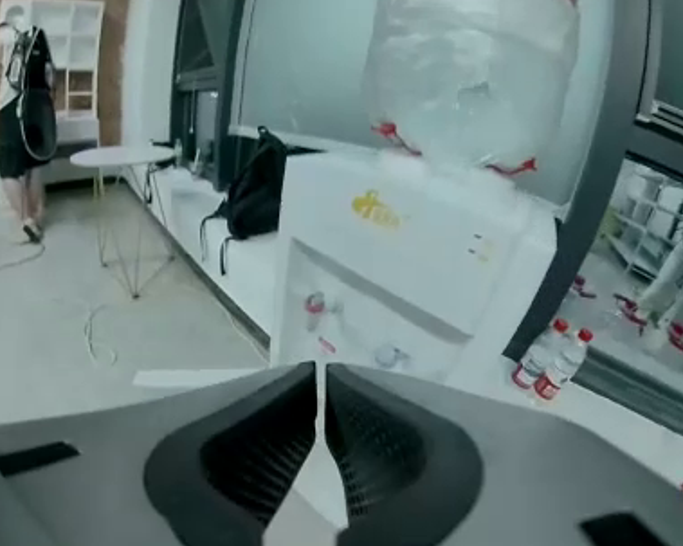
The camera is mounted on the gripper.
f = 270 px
1. Which lies at a shorter distance from the camera: the dispenser at (415, 242) or the surface at (143, 92)? Use a full sentence.
Comparing the dispenser at (415, 242) and the surface at (143, 92), the smaller distance from the camera belongs to the dispenser at (415, 242).
2. Given the surface at (209, 186) and the surface at (402, 336), return the one farther from the camera. Use a full sentence.
Between the surface at (209, 186) and the surface at (402, 336), the more distant from the lens is the surface at (209, 186).
3. Which is the closer of the two, the surface at (206, 27) or the surface at (361, 0)? Use a full sentence.
Between the surface at (206, 27) and the surface at (361, 0), the lens is nearest to the surface at (361, 0).
4. distance from the surface at (235, 36) to the dispenser at (415, 242)? Use a full sentence.
The straight-line distance between the surface at (235, 36) and the dispenser at (415, 242) is 179.3 centimetres.
5. the surface at (235, 36) further than 60 centimetres from cam
yep
